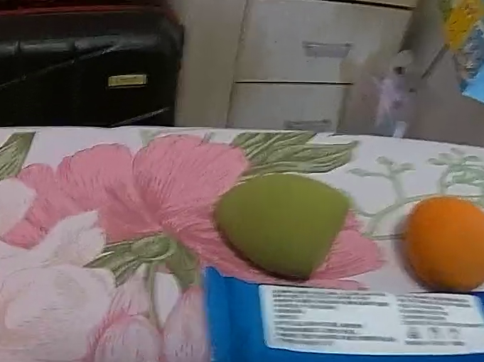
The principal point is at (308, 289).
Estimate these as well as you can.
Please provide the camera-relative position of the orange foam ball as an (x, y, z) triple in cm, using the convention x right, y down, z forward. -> (6.1, -0.3, 21.8)
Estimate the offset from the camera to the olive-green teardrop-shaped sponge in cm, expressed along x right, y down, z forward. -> (-1.0, -0.9, 19.9)
